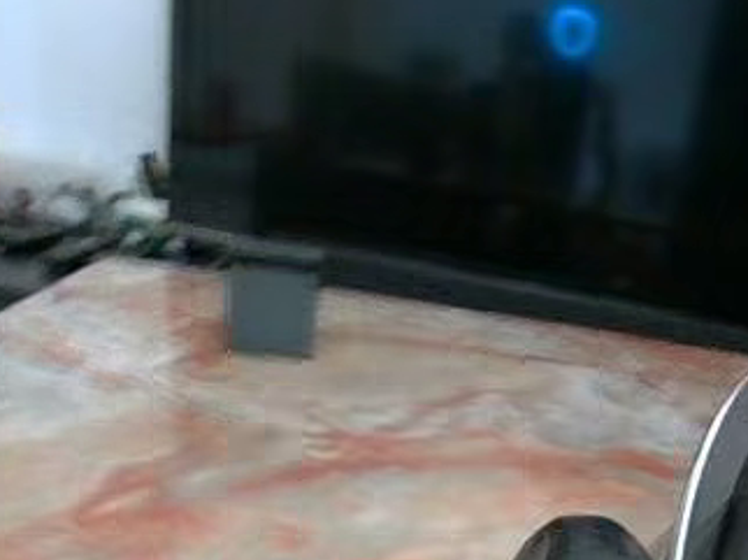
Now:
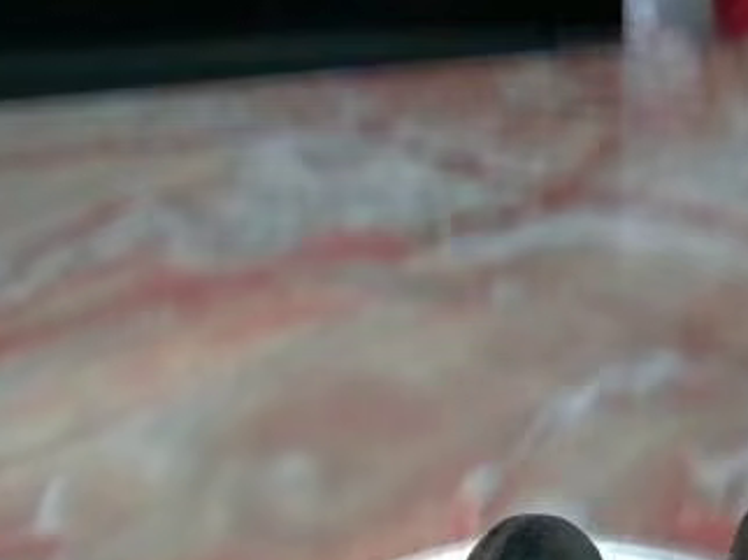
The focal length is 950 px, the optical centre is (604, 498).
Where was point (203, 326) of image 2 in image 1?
[547, 489]
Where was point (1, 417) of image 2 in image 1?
[427, 510]
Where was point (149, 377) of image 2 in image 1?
[517, 512]
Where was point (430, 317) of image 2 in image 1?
hidden
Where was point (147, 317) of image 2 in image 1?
[509, 473]
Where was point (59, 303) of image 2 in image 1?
[449, 448]
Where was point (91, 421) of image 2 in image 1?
[485, 529]
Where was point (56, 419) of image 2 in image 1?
[462, 521]
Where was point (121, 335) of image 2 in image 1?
[494, 480]
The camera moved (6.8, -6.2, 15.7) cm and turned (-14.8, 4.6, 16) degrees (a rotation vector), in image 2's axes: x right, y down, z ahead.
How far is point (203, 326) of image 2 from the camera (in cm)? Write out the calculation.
Same point in image 1: (547, 489)
Lens distortion: small
Without the rotation = (547, 489) rotated by (14.8, -4.6, -16) degrees = (432, 268)
Shift in x = 432 - 203 = 229 px
Pixels from centre = 432 - 604 = -172 px
Depth = (focal length * move right - pixels from centre * move ahead) / shift = (950 * 6.8 - (-172) * 15.7) / 229 = (6460 - (-2700.4)) / 229 = 9160.4 / 229 = 40.0 cm
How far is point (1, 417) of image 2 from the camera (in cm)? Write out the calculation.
Same point in image 1: (427, 510)
Lens distortion: small
Without the rotation = (427, 510) rotated by (14.8, -4.6, -16) degrees = (318, 323)
Shift in x = 318 - 1 = 317 px
Pixels from centre = 318 - 604 = -286 px
Depth = (focal length * move right - pixels from centre * move ahead) / shift = (950 * 6.8 - (-286) * 15.7) / 317 = (6460 - (-4490.2)) / 317 = 10950.2 / 317 = 34.5 cm
